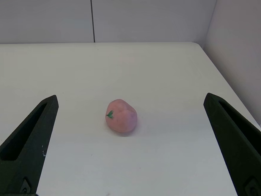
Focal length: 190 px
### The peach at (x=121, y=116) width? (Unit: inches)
2.2 inches

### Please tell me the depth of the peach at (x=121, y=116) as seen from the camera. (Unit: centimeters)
30.9 centimeters

